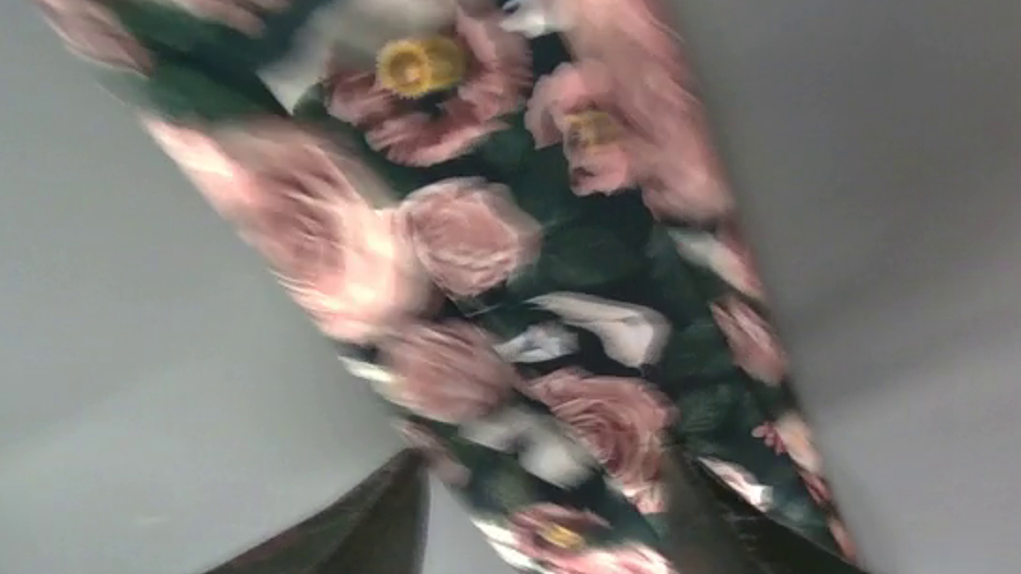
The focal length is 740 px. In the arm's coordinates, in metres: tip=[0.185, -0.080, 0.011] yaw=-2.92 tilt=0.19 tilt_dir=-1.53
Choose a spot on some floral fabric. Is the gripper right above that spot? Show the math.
Floral fabric: at (436, 109)
Going straight down, the gripper lands at: (544, 467)
Offset right in the picture ≈ -0.014 m
Offset up in the picture ≈ 0.075 m
Picture right, in the arm's axes = (cos(yaw), sin(yaw)) = (cos(-2.92), sin(-2.92)) = (-0.976, -0.220)
Picture up, in the arm's axes = (-sin(yaw), cos(yaw)) = (0.220, -0.976)
Move = offset right * picture right + offset up * picture up = -0.014 * (-0.976, -0.220) + 0.075 * (0.220, -0.976) = (0.030, -0.070) m
Target = tip + move = (0.185, -0.080) + (0.030, -0.070) = (0.215, -0.150) m
Length of the move = sqrt(0.030^2 + (-0.070)^2) = 0.076 m
Lined up (within 0.02 m)? 0.076 >= 0.02, so no
